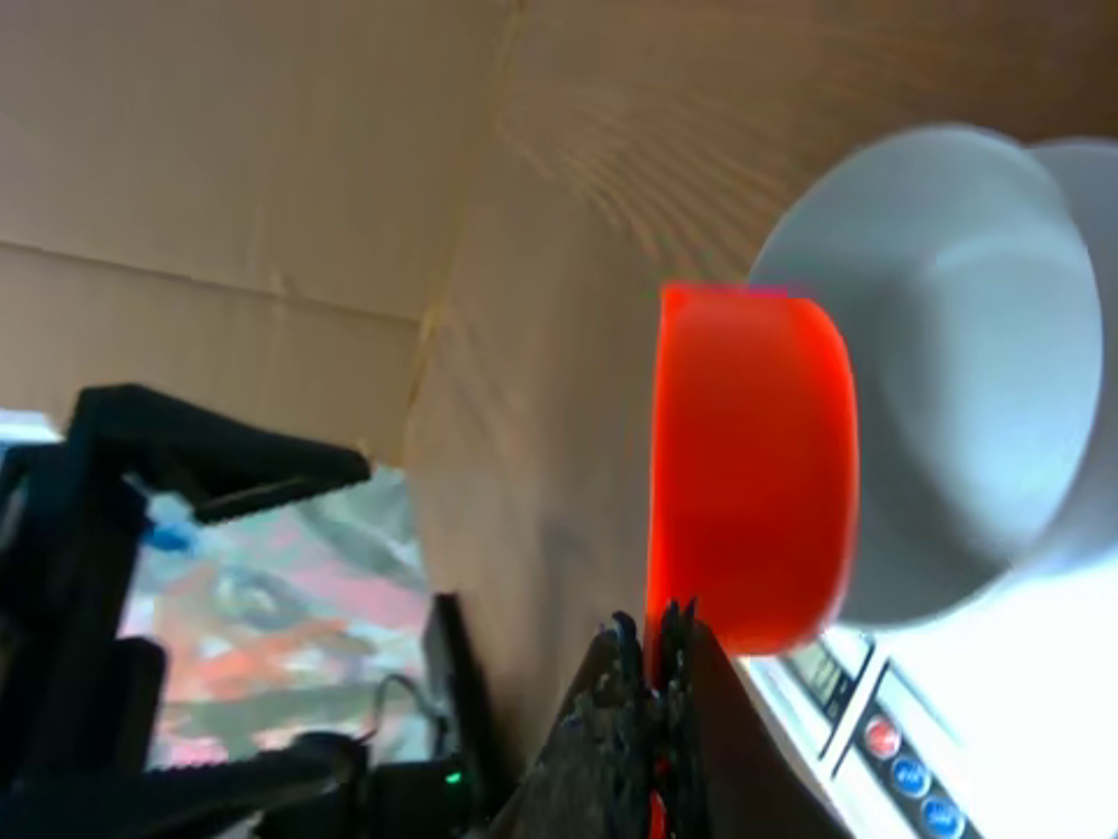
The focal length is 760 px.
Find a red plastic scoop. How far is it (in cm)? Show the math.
Location: (755, 395)
Edges: (748, 654), (762, 295)
Size in pixels = √((762 - 748)² + (654 - 295)²) = 359 px
Real size ≈ 5.5 cm
Depth = focal length × real size / size in pixels = 760 × 5.5 / 359 = 11.6 cm
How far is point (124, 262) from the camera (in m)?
0.824
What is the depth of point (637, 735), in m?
0.075
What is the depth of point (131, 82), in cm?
74.6
